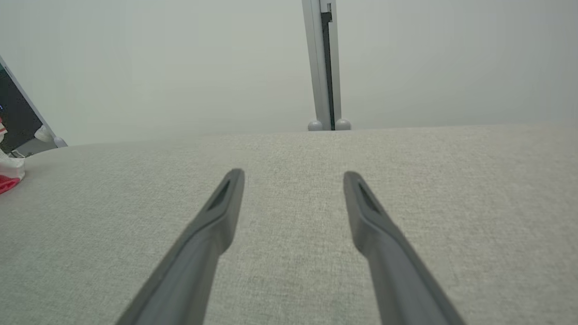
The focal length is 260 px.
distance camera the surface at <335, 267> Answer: Around 175 mm.
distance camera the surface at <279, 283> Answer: Around 173 mm.
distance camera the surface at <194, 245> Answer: Around 71 mm.
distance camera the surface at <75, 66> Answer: Around 744 mm.
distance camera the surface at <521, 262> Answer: Around 155 mm.
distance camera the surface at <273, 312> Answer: Around 159 mm.
